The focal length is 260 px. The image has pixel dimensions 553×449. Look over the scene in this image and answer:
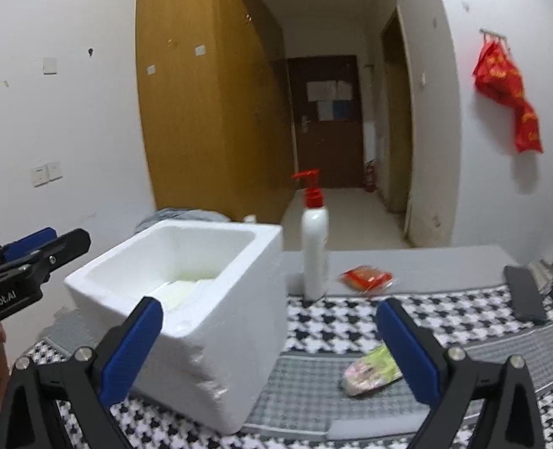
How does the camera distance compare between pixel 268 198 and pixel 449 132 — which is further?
pixel 268 198

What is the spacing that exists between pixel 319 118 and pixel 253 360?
12.364ft

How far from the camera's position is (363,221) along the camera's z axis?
2.586 meters

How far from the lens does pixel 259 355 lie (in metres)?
0.230

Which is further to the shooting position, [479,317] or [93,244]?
[93,244]

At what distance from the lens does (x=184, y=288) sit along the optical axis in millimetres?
309

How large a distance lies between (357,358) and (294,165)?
11.727 ft

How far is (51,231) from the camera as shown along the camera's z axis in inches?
6.87

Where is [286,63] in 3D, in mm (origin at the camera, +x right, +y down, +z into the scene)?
(164, -2369, 3247)

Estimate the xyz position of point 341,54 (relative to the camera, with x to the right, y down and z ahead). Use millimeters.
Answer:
(971, -2471, 3064)

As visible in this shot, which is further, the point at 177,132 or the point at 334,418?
the point at 177,132

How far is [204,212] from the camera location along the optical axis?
4.940ft

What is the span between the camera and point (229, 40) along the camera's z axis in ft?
4.344

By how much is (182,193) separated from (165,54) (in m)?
0.911

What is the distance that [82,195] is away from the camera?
1.010 m

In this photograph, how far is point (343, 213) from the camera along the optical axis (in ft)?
9.414

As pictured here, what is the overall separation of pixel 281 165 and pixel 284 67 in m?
1.583

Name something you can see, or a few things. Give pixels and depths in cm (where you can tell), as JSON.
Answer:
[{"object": "white foam strip", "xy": [377, 428], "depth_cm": 17.8}, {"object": "red packet", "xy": [367, 277], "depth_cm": 39.9}, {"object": "red-pump white bottle", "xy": [315, 250], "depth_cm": 36.5}, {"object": "box", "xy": [218, 338], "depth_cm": 16.1}, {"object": "dark phone", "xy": [524, 294]}]
